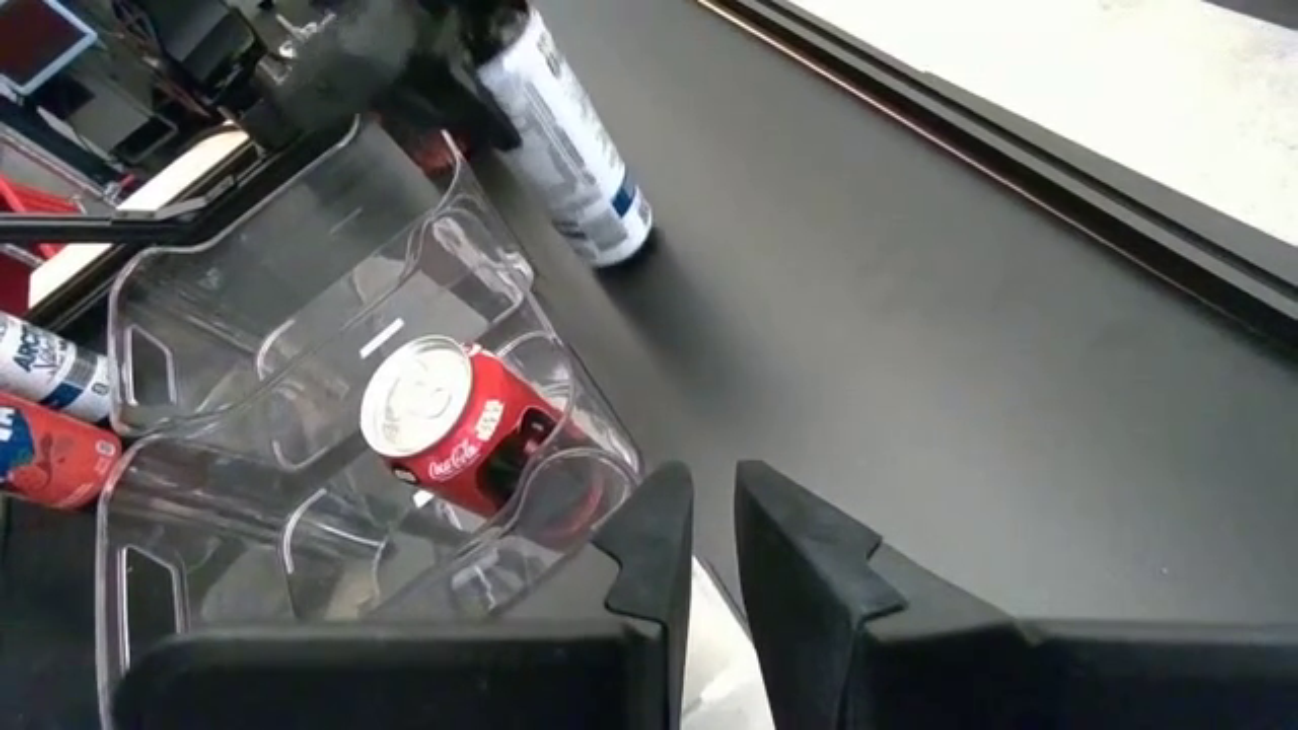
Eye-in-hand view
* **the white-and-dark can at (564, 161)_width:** 5.3 centimetres.
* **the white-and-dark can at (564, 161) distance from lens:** 34.7 centimetres.
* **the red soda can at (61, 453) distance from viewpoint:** 48.9 centimetres.
